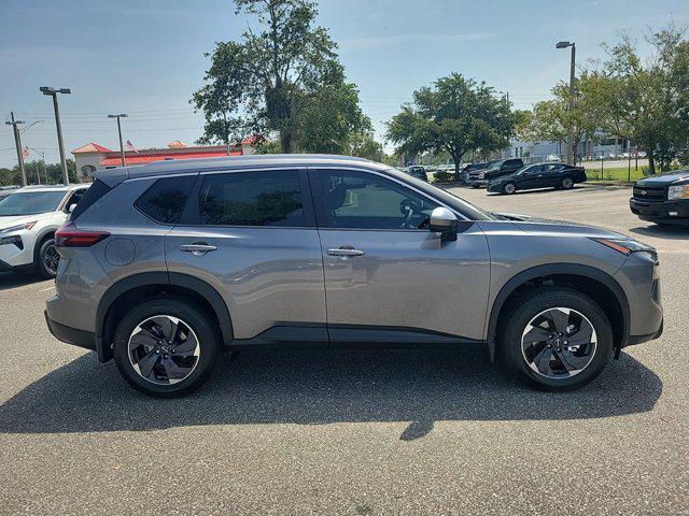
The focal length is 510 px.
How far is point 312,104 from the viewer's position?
35.1 m

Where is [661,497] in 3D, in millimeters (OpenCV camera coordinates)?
(1571, 1187, 2551)

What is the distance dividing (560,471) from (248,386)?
2.30m

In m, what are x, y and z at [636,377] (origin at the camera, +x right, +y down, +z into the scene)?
(2.24, 0.92, 3.95)

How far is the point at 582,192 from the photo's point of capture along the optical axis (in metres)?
23.1

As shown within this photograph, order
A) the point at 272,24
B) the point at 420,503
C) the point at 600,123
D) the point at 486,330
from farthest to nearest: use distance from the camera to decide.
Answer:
the point at 272,24 > the point at 600,123 > the point at 486,330 > the point at 420,503

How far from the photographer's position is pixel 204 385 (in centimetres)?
397

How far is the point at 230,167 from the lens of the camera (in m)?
3.89

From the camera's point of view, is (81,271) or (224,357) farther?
(224,357)

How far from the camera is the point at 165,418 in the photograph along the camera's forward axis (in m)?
3.56

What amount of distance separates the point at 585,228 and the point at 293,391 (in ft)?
8.29

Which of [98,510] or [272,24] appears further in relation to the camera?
[272,24]

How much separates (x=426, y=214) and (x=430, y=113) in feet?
141

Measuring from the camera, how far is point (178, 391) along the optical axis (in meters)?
3.82

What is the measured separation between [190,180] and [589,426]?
324 cm

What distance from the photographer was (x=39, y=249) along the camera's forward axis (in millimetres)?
8711

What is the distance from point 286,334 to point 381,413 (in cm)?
87

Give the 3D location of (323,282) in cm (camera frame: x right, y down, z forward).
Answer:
(-15, 17, 363)

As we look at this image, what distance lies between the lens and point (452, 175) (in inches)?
1875

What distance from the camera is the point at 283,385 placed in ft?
13.3

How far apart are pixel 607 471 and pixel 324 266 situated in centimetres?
209

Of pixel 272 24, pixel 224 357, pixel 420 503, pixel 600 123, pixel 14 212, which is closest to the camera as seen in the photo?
pixel 420 503

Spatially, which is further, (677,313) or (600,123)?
(600,123)
